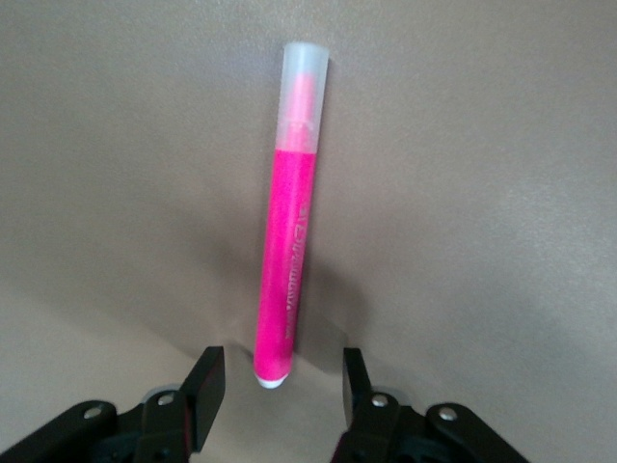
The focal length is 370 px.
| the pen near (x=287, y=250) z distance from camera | 13.6 centimeters |
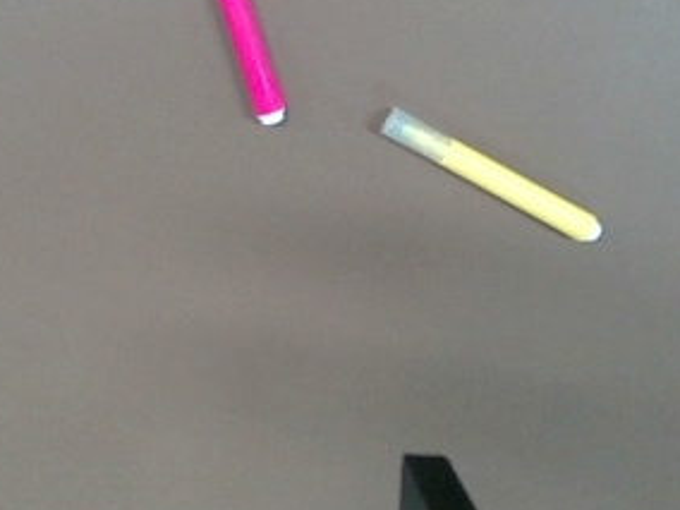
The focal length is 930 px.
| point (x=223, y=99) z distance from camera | 48.5 centimeters |
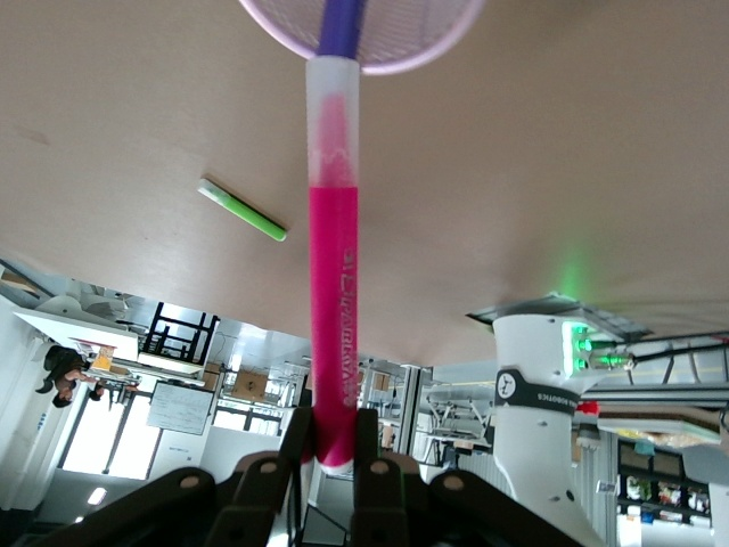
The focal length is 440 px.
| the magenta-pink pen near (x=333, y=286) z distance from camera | 11.6 centimeters |
